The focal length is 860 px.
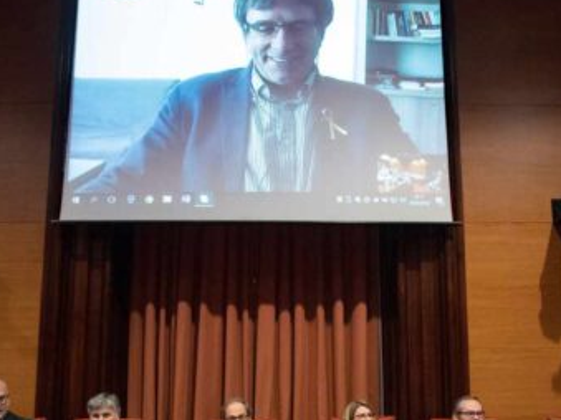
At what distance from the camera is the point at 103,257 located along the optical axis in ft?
18.7

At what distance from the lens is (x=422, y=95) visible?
18.2 feet

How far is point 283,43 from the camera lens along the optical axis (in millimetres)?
5670

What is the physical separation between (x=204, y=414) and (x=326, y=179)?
5.48 feet

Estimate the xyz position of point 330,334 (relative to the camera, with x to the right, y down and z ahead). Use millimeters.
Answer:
(325, 816, 5583)

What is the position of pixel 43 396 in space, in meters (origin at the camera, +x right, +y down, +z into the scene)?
(-1.48, 1.17, 5.44)

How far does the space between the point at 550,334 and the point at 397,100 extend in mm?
1832

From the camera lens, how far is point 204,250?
5.72 m

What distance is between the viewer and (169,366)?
221 inches

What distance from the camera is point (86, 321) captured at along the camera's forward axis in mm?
5586

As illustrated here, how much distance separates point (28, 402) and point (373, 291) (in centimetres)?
231

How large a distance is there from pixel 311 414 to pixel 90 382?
4.66 feet

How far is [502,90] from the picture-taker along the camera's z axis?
593cm

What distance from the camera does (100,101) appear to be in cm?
561

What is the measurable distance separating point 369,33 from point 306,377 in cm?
228

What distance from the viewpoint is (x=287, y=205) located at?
5332 millimetres

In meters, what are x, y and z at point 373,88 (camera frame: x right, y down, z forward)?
(0.60, -0.79, 5.58)

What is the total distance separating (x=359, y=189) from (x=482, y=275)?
3.39 feet
